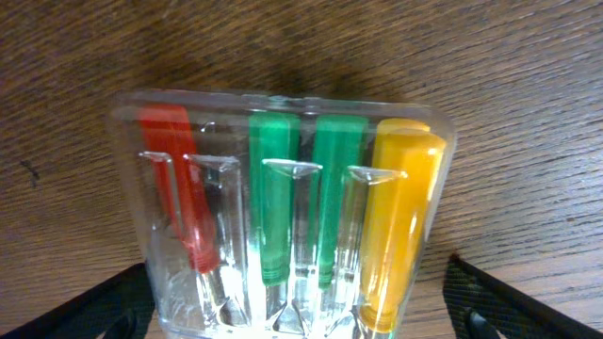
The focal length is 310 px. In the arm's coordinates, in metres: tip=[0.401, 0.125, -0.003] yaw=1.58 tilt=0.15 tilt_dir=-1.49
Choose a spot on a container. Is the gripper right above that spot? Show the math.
Container: pixel (284, 186)
Spot straight below the gripper: (299, 278)
Offset right in the image: about -0.002 m
Offset up in the image: about 0.039 m
Image right, in the arm's axes = (cos(yaw), sin(yaw)) = (cos(1.58), sin(1.58)) = (-0.009, 1.000)
Image up, in the arm's axes = (-sin(yaw), cos(yaw)) = (-1.000, -0.009)
Move = offset right * image right + offset up * image up = -0.002 * (-0.009, 1.000) + 0.039 * (-1.000, -0.009) = (-0.039, -0.002) m
Target = tip + move = (0.401, 0.125) + (-0.039, -0.002) = (0.362, 0.123) m
Distance to move = sqrt((-0.039)^2 + (-0.002)^2) = 0.039 m
Lined up (within 0.02 m)? 0.039 >= 0.02, so no
